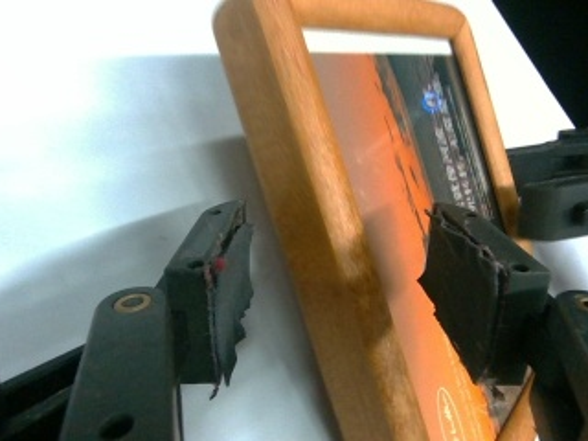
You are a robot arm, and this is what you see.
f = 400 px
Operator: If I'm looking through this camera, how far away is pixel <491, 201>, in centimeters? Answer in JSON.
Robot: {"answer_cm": 16.4}
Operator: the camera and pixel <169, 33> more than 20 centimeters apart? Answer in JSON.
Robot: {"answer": false}
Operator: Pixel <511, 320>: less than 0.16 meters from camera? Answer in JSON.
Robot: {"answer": true}
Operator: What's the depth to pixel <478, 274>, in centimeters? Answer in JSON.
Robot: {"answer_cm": 7.6}
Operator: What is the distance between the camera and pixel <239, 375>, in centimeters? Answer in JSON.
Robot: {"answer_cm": 11.5}
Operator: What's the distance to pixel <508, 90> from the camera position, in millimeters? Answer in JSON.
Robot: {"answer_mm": 356}
